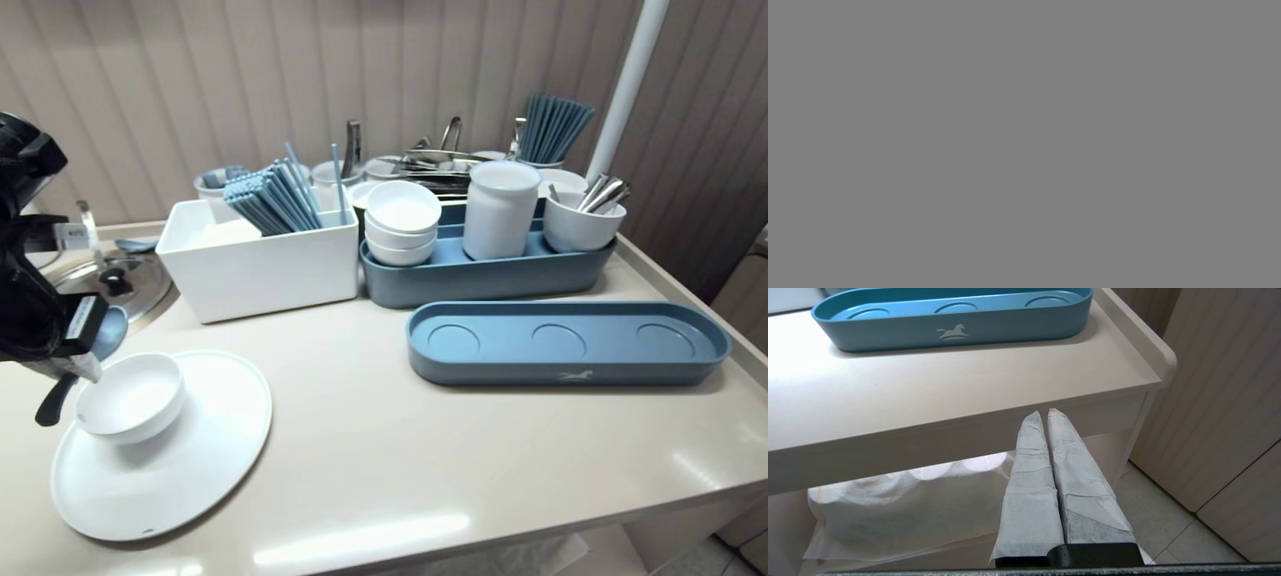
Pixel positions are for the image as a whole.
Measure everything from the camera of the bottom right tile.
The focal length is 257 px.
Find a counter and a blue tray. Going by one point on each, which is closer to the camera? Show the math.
Counter: pixel (928, 396), depth: about 32.5 cm
Blue tray: pixel (887, 332), depth: about 37.5 cm
Depths: 32.5 < 37.5
Closer: counter
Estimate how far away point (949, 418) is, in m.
0.298
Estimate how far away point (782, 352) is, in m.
0.416
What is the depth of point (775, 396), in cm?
34.3
